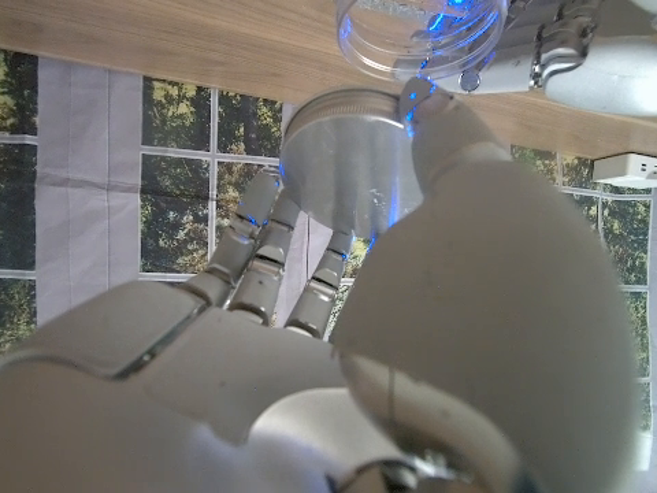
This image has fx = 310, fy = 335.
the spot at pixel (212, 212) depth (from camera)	537 millimetres.
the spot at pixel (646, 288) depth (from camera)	705 millimetres.
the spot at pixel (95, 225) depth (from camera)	506 millimetres.
